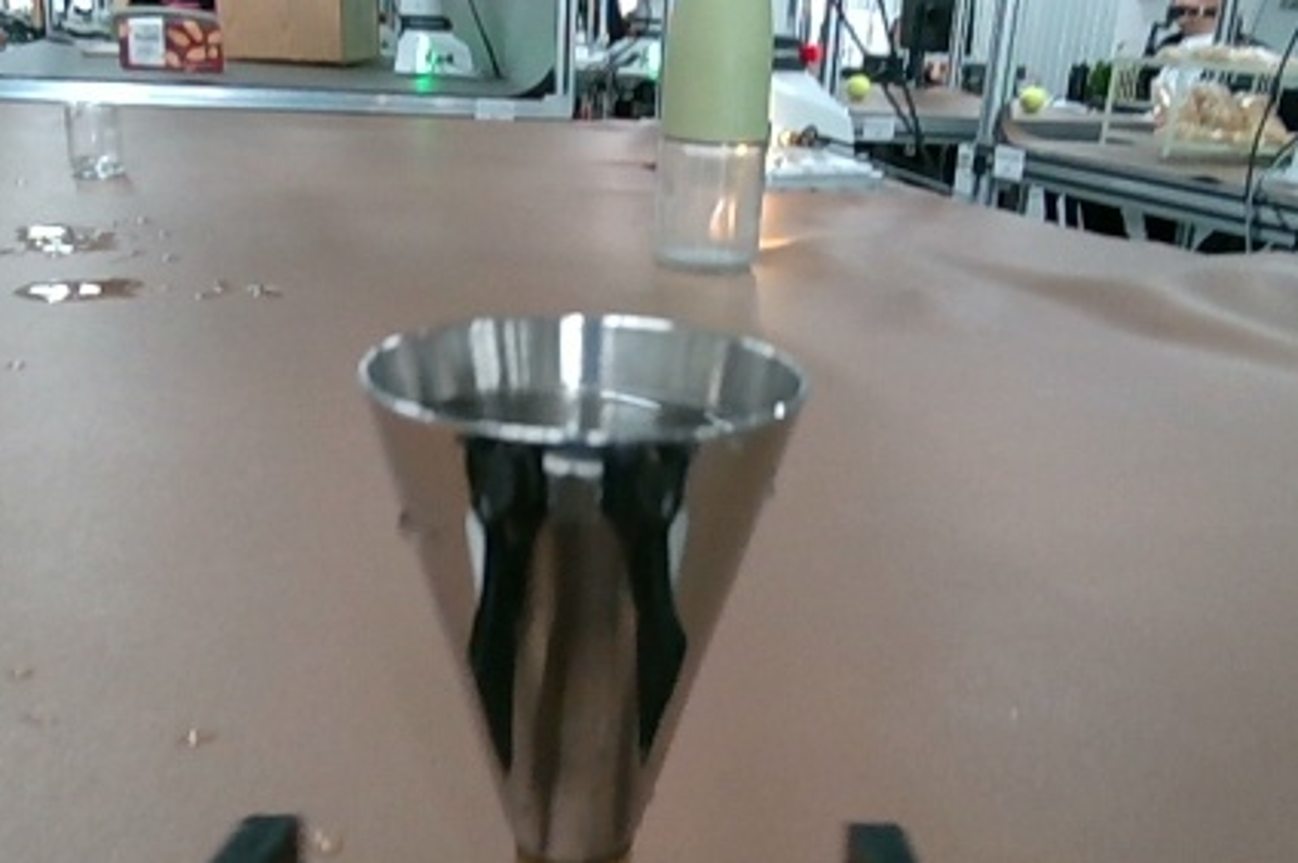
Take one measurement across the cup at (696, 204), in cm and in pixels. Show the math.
Actual span ≈ 6.9 cm
Opposite edges: (655, 203), (759, 207)
Apparent span = sqrt((759 - 655)^2 + (207 - 203)^2) = 104 px
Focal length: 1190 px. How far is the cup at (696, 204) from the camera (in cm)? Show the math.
Distance = focal length * actual span / apparent span = 1190 * 6.9 / 104 = 79.0 cm
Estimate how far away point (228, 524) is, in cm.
35.6
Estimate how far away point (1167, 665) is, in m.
0.308
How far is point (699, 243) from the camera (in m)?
0.784
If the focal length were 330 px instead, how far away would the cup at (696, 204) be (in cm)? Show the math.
Distance = focal length * actual span / apparent span = 330 * 6.9 / 104 = 21.9 cm
